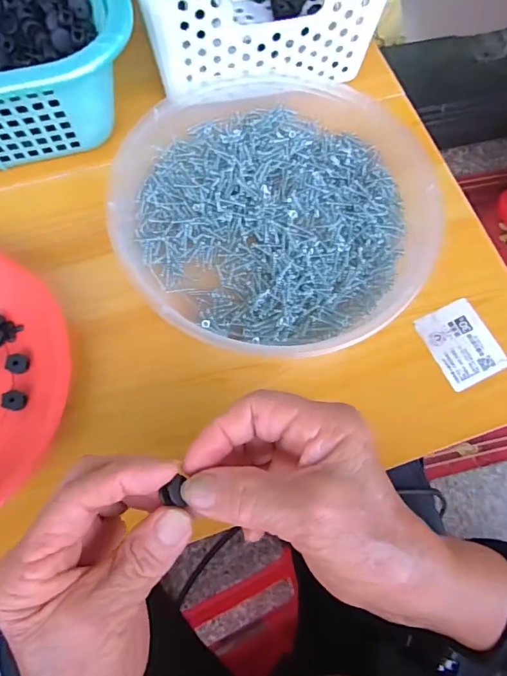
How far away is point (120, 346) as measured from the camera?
0.338 metres

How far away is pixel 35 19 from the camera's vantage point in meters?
0.375

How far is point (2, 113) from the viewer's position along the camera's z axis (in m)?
0.303

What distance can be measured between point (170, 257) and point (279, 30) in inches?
7.43

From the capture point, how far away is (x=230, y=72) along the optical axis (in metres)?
0.363

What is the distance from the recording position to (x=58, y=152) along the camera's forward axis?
1.177 feet

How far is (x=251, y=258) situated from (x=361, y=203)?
0.324 feet

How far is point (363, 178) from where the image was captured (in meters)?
0.359

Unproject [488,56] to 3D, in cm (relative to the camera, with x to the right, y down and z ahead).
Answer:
(52.7, -62.9, 101.3)

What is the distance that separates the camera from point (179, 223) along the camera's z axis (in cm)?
34.3

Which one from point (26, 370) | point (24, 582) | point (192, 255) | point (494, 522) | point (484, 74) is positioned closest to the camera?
point (24, 582)

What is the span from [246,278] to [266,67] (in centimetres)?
17.7

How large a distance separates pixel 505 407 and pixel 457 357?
0.159 ft

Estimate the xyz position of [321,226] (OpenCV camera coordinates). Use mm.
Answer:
(52, -86, 349)

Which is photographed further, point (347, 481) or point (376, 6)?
point (376, 6)

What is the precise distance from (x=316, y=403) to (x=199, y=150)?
254 mm

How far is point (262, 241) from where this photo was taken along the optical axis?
33.8 centimetres

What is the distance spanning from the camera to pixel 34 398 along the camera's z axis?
30.0 cm

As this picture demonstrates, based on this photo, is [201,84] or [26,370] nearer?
[26,370]

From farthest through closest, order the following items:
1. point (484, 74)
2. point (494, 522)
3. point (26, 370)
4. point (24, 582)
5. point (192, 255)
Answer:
point (484, 74)
point (494, 522)
point (192, 255)
point (26, 370)
point (24, 582)

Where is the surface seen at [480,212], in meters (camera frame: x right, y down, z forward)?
(0.474, -0.261, 0.942)

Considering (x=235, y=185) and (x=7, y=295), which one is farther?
(x=235, y=185)

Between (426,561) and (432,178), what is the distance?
0.264 metres
